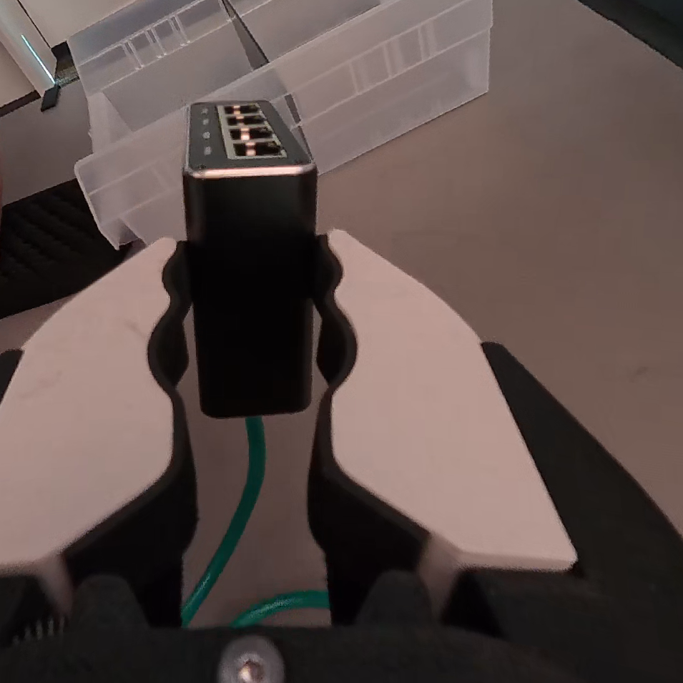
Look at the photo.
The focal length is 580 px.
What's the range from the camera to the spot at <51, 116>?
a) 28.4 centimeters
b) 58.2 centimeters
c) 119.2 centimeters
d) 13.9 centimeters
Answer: b
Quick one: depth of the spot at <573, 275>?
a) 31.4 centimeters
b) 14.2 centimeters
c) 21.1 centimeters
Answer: a
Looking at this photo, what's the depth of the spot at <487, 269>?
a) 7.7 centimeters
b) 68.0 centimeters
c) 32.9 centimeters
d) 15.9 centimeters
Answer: c
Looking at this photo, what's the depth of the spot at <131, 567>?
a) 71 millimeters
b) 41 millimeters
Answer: a
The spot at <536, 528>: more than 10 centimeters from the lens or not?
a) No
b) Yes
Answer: a
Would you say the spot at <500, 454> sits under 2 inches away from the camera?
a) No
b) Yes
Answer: a
